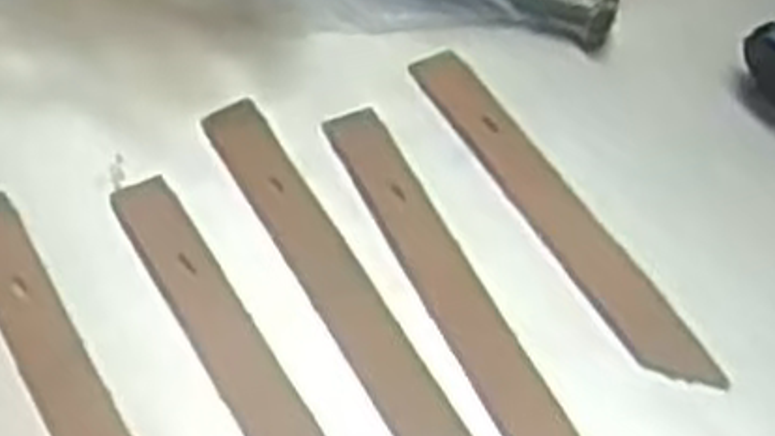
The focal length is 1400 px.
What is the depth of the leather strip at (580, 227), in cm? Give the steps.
Endpoints: (432, 56), (694, 383)
True size ≈ 11.6 cm
Apparent size = √((694 - 432)² + (383 - 56)²) = 419 px
Depth = focal length × true size / apparent size = 1400 × 11.6 / 419 = 38.8 cm
